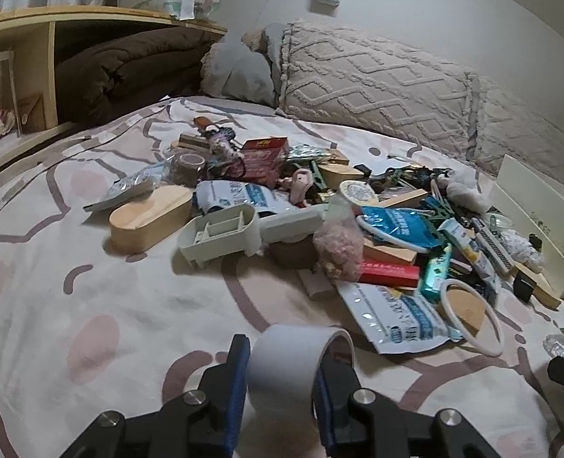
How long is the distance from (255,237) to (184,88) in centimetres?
88.2

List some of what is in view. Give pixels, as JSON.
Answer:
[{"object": "wooden shelf", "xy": [51, 78]}]

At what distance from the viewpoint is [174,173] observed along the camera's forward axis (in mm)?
303

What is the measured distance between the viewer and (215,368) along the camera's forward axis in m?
0.088

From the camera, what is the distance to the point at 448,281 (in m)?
0.217

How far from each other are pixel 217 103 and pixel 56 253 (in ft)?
2.610

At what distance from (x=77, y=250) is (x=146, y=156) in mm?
213

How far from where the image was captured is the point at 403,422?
0.189 ft

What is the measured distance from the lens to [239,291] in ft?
0.614

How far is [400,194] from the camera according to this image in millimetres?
343

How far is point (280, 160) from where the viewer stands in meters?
0.324

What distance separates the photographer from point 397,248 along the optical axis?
23.4 centimetres

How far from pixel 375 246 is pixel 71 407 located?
0.248 m

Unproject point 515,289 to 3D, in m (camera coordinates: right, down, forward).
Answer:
(0.275, 0.059, 0.249)

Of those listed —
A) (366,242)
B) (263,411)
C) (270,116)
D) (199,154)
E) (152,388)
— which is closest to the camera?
(263,411)

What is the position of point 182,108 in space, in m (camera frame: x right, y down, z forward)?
(-0.213, -0.270, 0.567)

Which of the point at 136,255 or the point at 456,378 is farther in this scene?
the point at 136,255

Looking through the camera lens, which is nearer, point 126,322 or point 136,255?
point 126,322
